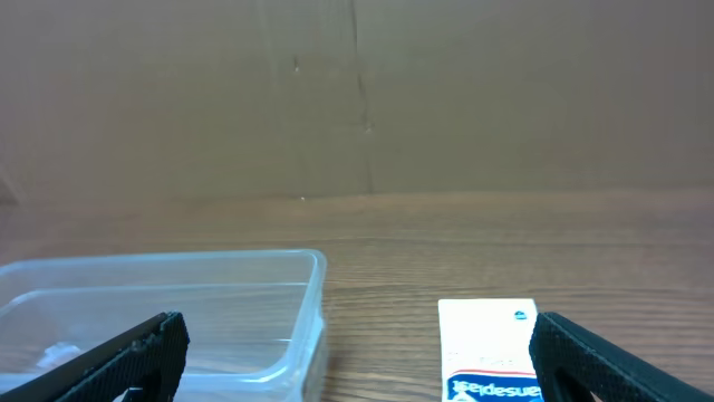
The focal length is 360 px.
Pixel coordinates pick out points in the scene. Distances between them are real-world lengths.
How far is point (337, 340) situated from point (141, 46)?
1.905 feet

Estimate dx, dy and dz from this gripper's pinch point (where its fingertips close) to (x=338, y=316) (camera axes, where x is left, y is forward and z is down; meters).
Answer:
(0.016, 0.279, 0.086)

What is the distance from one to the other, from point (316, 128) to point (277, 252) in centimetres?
34.6

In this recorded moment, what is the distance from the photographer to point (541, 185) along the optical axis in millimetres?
589

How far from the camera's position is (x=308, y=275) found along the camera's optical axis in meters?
0.313

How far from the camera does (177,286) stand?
33.3cm

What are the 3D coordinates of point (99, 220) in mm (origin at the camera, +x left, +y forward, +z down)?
(482, 681, 40)

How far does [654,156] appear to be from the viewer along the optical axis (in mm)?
538

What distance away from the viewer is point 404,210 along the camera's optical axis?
1.889 ft

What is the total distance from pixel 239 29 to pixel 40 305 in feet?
1.465

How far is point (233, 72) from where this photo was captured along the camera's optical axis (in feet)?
1.957

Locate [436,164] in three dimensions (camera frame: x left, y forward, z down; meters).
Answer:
(-0.139, 0.606, -0.058)

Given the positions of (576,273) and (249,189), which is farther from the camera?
(249,189)

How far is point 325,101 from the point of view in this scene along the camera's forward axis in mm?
592

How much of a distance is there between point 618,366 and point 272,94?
60.3 cm

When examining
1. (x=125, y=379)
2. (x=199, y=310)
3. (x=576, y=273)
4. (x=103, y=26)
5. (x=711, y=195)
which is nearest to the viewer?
(x=125, y=379)

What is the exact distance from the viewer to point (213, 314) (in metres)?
0.343

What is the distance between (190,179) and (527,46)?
62.1cm

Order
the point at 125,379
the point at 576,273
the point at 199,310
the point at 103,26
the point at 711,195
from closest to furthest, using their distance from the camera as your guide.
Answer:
the point at 125,379 → the point at 199,310 → the point at 576,273 → the point at 711,195 → the point at 103,26

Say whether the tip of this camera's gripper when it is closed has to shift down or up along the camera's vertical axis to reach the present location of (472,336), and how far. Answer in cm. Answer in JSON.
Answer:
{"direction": "down", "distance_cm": 7.3}

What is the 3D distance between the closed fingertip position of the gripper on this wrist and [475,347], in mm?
214

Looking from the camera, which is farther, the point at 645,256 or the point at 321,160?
the point at 321,160

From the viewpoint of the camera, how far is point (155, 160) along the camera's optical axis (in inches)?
27.44

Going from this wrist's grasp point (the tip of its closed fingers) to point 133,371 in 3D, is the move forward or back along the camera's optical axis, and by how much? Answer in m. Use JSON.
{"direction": "back", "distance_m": 0.020}

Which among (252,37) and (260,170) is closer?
(252,37)

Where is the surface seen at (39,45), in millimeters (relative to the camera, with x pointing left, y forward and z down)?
(555, 633, -272)

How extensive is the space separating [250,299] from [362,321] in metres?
0.113
